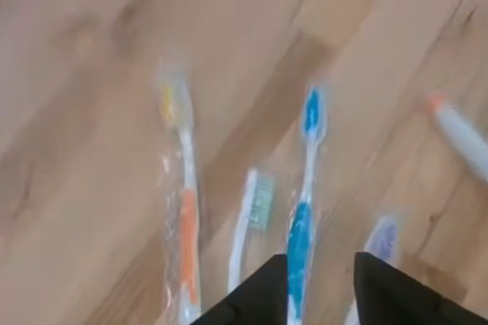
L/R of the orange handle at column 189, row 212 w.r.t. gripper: left
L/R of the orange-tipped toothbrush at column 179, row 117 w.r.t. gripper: left
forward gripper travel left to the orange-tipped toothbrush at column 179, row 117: 11.8 cm
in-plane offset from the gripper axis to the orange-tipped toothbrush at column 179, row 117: left: 7.6 cm, up: 3.1 cm
